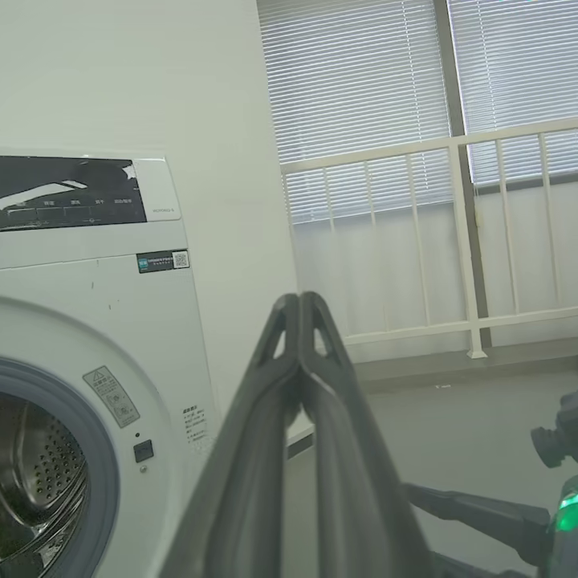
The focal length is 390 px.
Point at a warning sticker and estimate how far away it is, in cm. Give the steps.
Position in the image: (99, 378)
Edges: (94, 371), (132, 421)
Span in pixels = sqrt((132 - 94)^2 + (421 - 371)^2) = 63 px
Physical span: about 7.9 cm
Distance from the camera = focal length * physical span / span in pixels = 390 * 7.9 / 63 = 48.9 cm
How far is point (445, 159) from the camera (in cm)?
174.7
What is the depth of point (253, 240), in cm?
126.2
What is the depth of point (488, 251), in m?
1.737
